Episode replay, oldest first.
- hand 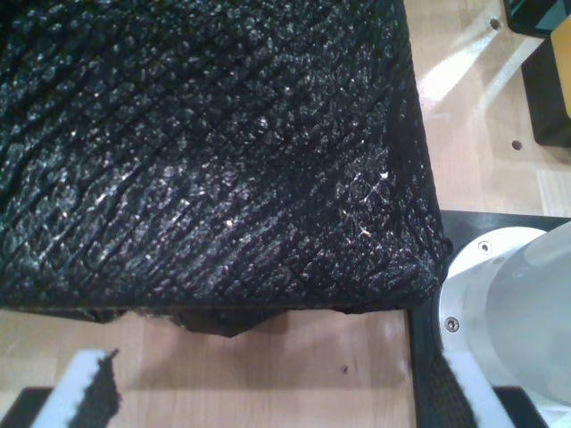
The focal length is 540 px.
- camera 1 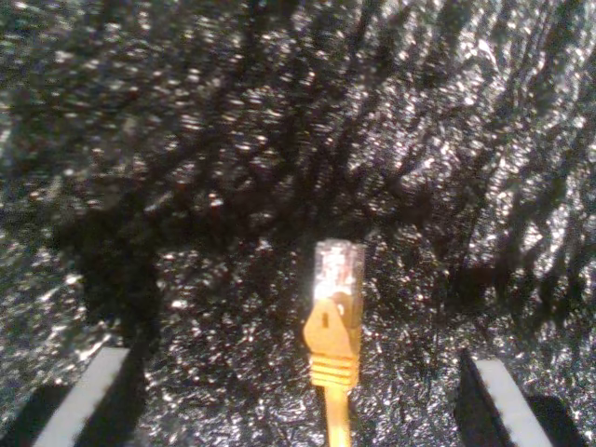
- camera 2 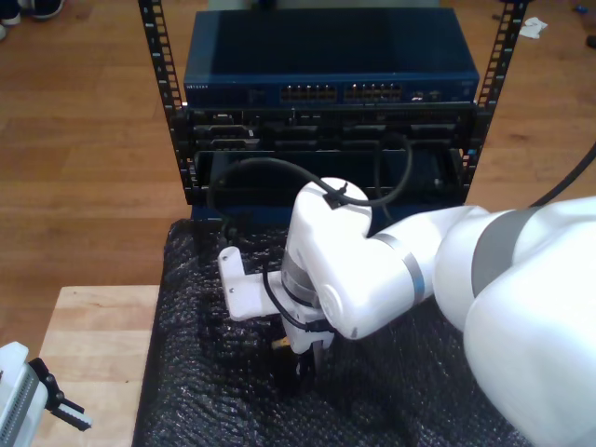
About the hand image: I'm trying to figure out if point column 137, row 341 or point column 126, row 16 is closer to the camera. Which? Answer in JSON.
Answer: {"answer": "point column 126, row 16"}
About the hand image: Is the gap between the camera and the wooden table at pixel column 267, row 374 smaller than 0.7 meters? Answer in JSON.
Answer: {"answer": true}
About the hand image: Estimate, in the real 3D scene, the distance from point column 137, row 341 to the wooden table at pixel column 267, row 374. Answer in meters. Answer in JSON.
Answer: {"answer_m": 0.072}
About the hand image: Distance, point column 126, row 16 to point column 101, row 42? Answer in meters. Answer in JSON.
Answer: {"answer_m": 0.019}
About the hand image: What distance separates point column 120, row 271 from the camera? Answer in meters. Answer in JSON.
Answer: {"answer_m": 0.206}
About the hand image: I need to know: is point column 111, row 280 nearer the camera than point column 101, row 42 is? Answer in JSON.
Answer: {"answer": true}
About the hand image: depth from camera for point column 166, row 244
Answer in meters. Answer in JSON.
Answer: {"answer_m": 0.211}
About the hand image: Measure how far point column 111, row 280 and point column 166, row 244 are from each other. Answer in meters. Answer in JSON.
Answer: {"answer_m": 0.024}
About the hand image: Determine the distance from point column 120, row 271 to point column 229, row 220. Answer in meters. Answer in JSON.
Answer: {"answer_m": 0.046}
